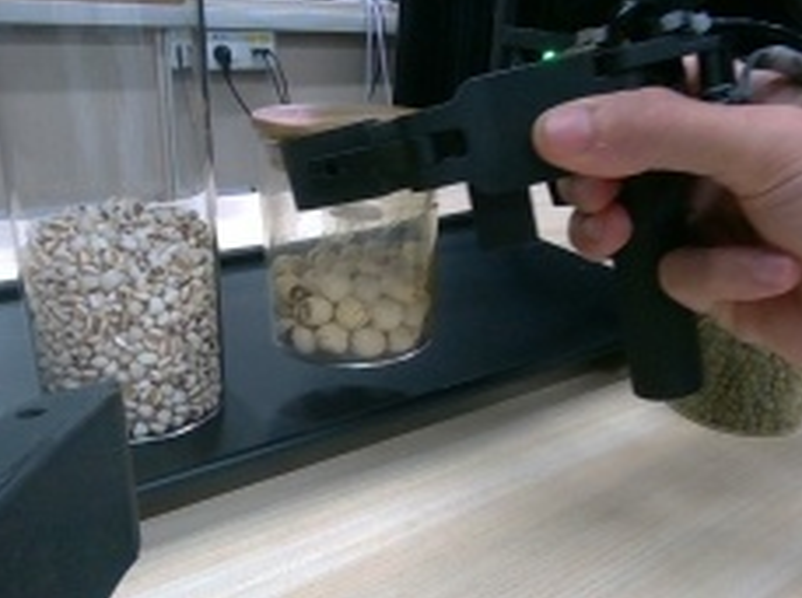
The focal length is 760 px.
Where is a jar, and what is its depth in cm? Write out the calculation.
Pixel: (89, 1)
Opposite edges: (8, 187), (211, 176)
Span in pixels = √((211 - 8)² + (187 - 176)²) = 203 px
Actual span ≈ 5.8 cm
Depth = focal length · actual span / span in pixels = 760 · 5.8 / 203 = 21.7 cm
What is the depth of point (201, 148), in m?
0.239
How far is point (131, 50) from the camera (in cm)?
21.1
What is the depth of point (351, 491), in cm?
25.2
